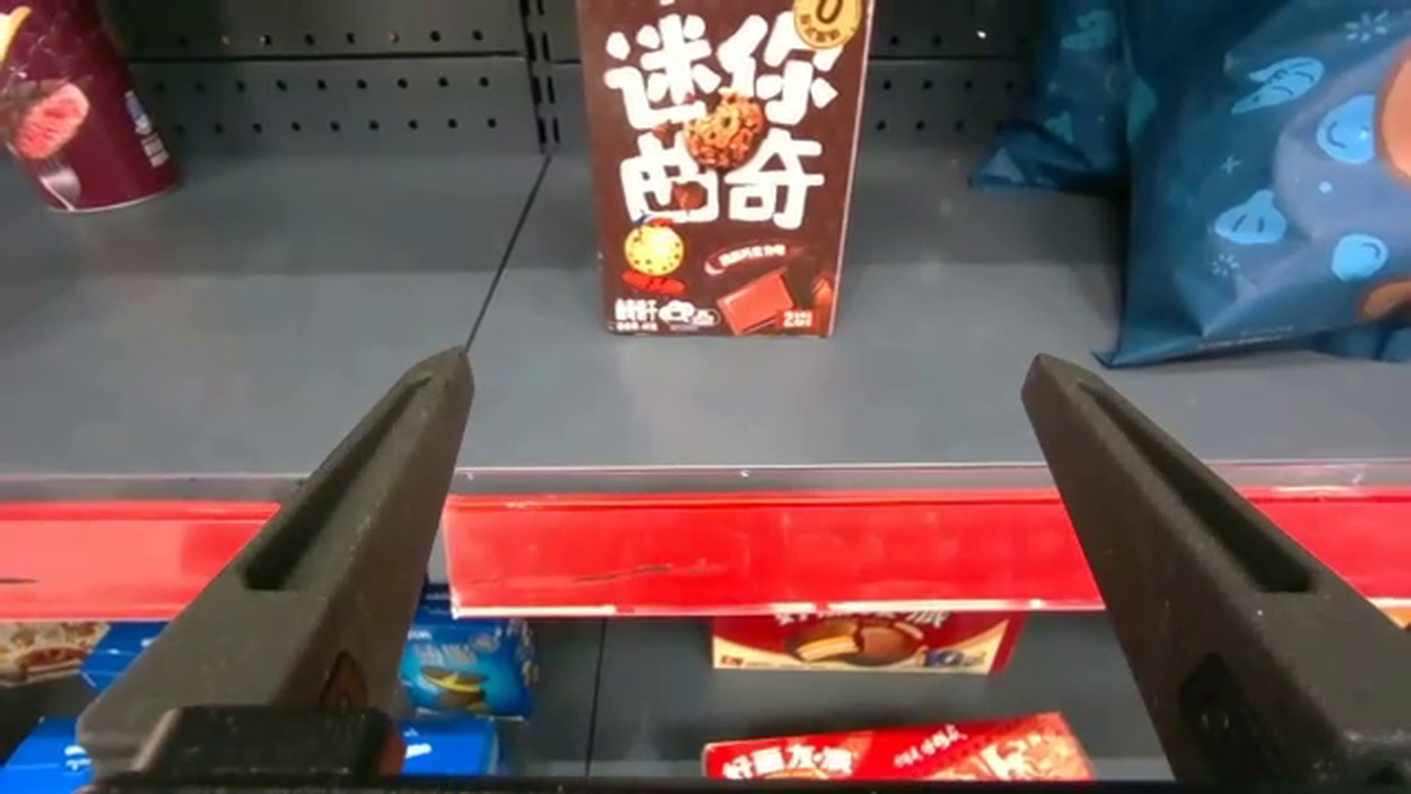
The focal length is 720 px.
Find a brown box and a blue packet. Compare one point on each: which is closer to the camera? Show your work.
Brown box: at (722, 78), depth ≈ 22.3 cm
Blue packet: at (453, 746), depth ≈ 43.1 cm
Depths: 22.3 < 43.1
Answer: brown box
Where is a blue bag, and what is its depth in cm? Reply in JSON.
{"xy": [1271, 78], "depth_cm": 23.7}
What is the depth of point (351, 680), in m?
0.078
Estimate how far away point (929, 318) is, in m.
0.284
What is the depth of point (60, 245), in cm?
35.1
